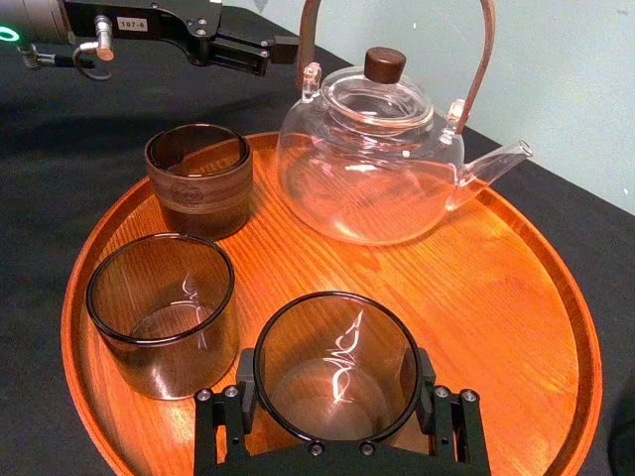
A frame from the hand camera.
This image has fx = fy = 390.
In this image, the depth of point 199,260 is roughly 21.6 cm.
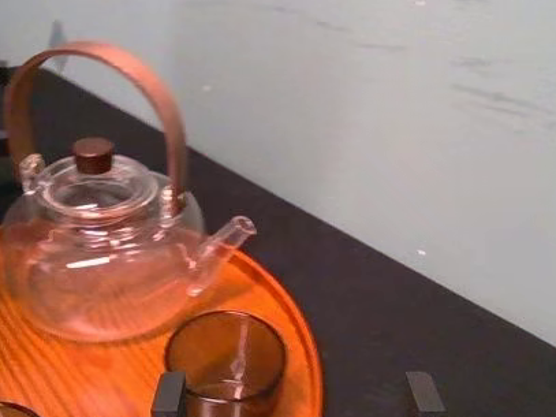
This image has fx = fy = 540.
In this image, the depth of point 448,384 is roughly 35.9 cm.
